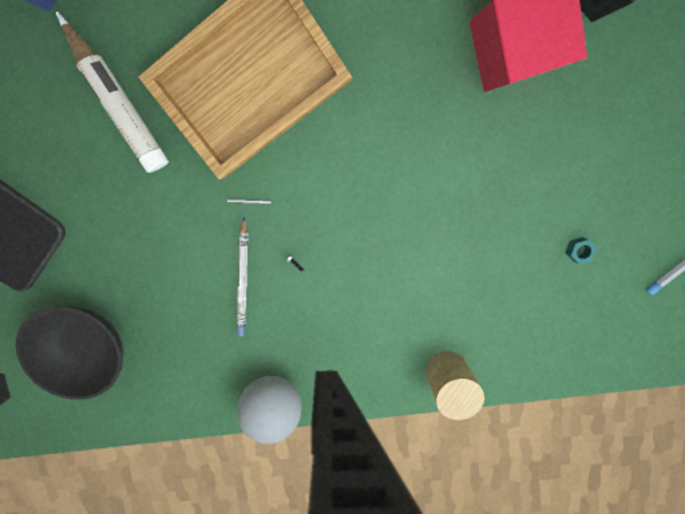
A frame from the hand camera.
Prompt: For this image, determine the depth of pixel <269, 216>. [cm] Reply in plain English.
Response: In this image, the depth of pixel <269, 216> is roughly 34.3 centimetres.

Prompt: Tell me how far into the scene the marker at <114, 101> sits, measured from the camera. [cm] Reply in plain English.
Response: The marker at <114, 101> appears at a camera distance of 30.0 centimetres.

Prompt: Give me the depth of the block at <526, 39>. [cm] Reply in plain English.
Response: The block at <526, 39> is at a depth of 26.0 centimetres.

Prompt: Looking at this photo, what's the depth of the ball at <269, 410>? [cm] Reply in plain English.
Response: The ball at <269, 410> sits 33.5 centimetres from the camera.

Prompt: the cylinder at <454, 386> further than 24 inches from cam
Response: No.

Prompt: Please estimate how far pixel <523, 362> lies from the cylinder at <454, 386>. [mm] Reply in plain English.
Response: Between pixel <523, 362> and the cylinder at <454, 386>, the distance is 92 millimetres.

